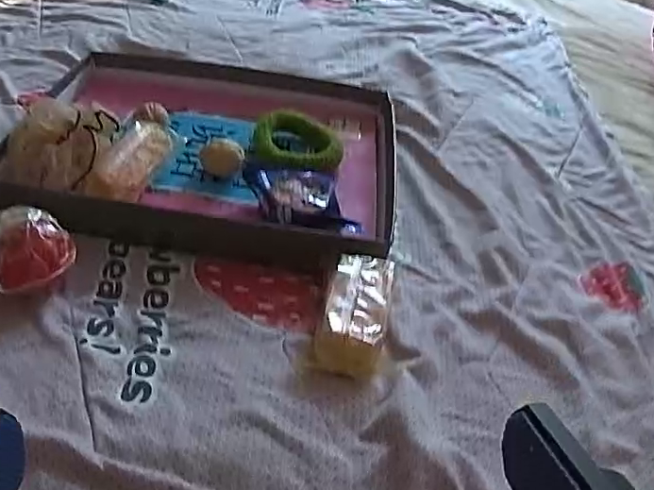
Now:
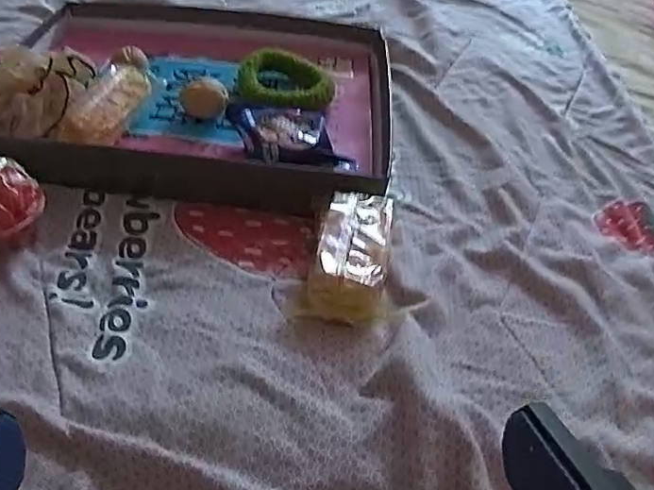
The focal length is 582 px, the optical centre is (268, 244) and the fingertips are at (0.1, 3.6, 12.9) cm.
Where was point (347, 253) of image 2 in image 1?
[352, 313]
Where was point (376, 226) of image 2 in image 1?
[378, 287]
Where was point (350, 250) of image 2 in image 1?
[354, 310]
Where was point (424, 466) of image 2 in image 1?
out of view
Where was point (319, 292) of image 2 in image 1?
[325, 347]
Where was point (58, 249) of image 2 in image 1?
[86, 296]
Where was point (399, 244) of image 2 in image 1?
[399, 303]
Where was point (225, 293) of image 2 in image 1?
[240, 344]
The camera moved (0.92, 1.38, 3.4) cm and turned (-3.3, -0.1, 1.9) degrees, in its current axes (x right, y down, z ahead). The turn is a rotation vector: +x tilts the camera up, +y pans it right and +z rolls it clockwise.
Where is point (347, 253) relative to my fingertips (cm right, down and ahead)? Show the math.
Match in image 1: (352, 313)
Lens distortion: small
With the camera's turn undone = (352, 313) rotated by (3.3, 0.1, -1.9) degrees = (354, 276)
Shift in y = 276 − 253 = 23 px
Pixels from centre = 276 − 244 = 32 px
Depth = (focal length × move down − pixels from centre × move ahead) ÷ shift = (582 × 1.38 − 32 × 3.4) ÷ 23 = (803.16 − 108.8) ÷ 23 = 694.36 ÷ 23 = 30.2 cm
Right of the camera = (x − centre x) × depth ÷ focal length = (347 − 268) × 30.2 ÷ 582 = 4.1 cm
Down from the camera = (y − centre y) × depth ÷ focal length = (253 − 244) × 30.2 ÷ 582 = 0.5 cm
Offset = (right, down, depth) − fingertips = (4.1, 0.5, 30.2) − (0.1, 3.6, 12.9) = (4.0, -3.1, 17.3) cm
Would the fingertips close on that exact spot? no
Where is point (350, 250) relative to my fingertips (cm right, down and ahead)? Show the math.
Match in image 1: (354, 310)
Lens distortion: small
With the camera's turn undone = (354, 310) rotated by (3.3, 0.1, -1.9) degrees = (356, 273)
Shift in y = 273 − 250 = 23 px
Pixels from centre = 273 − 244 = 29 px
Depth = (focal length × move down − pixels from centre × move ahead) ÷ shift = (582 × 1.38 − 29 × 3.4) ÷ 23 = (803.16 − 98.6) ÷ 23 = 704.56 ÷ 23 = 30.6 cm
Right of the camera = (x − centre x) × depth ÷ focal length = (350 − 268) × 30.6 ÷ 582 = 4.3 cm
Down from the camera = (y − centre y) × depth ÷ focal length = (250 − 244) × 30.6 ÷ 582 = 0.3 cm
Offset = (right, down, depth) − fingertips = (4.3, 0.3, 30.6) − (0.1, 3.6, 12.9) = (4.2, -3.3, 17.7) cm
Would the fingertips close on that exact spot? no
